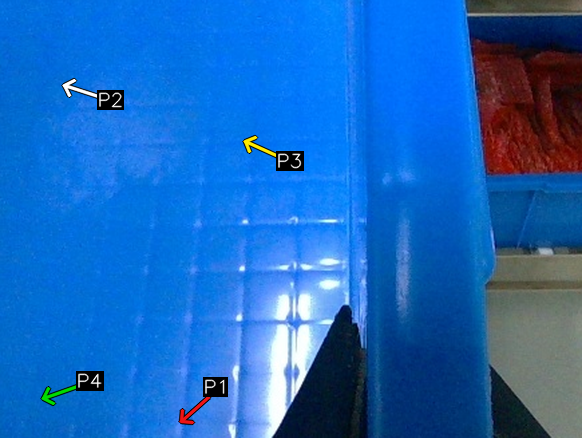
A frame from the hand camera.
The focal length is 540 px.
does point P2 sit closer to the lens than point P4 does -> No.
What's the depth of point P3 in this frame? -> 26.0 cm.
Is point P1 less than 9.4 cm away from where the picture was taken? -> No.
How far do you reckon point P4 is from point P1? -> 5.8 cm.
